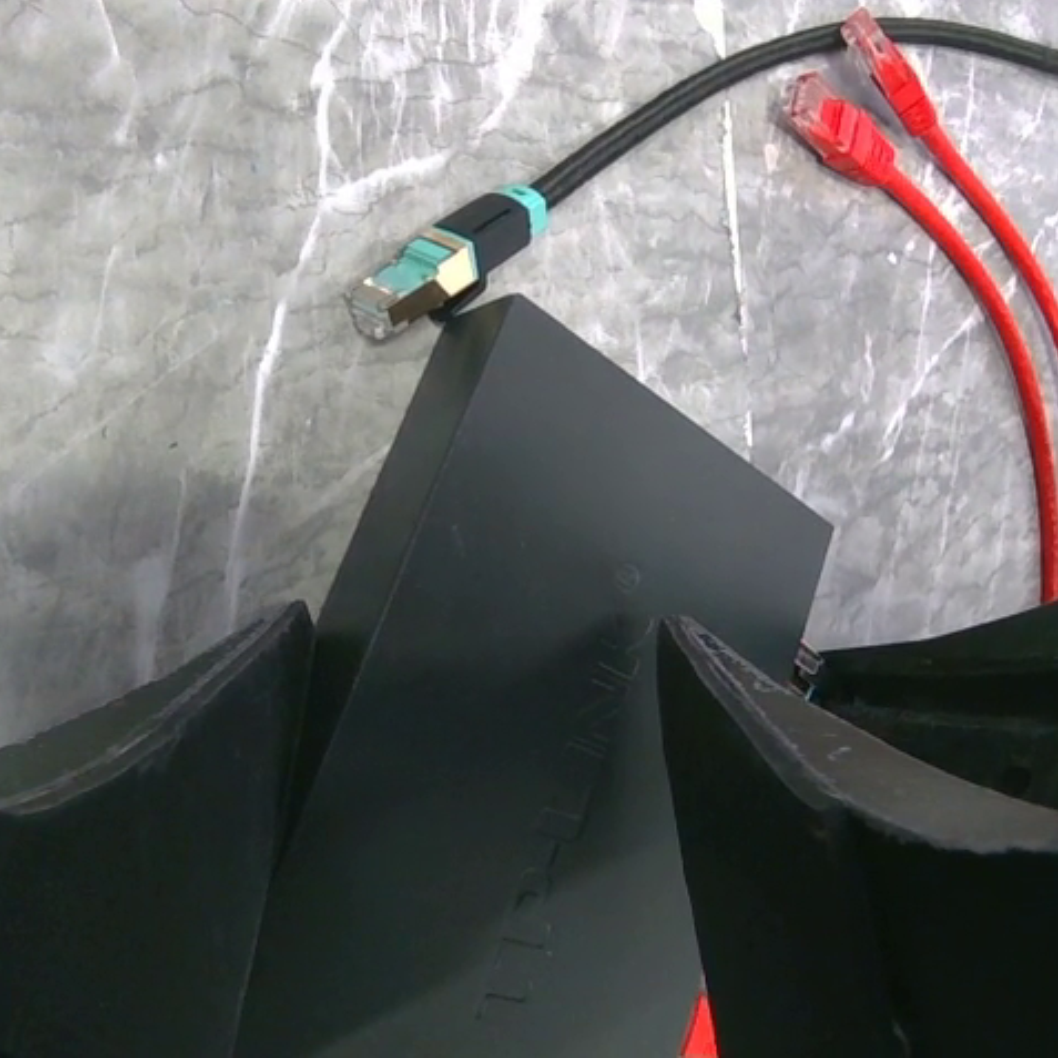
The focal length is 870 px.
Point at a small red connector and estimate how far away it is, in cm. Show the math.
Location: (839, 127)
Edge pixels: (793, 84), (889, 180)
Size in the image = √((889 - 793)² + (180 - 84)²) = 136 px
Physical size ≈ 3.9 cm
Distance from the camera = focal length × physical size / size in the image = 870 × 3.9 / 136 = 24.9 cm
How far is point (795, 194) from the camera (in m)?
0.23
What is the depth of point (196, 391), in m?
0.15
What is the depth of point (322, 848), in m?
0.13
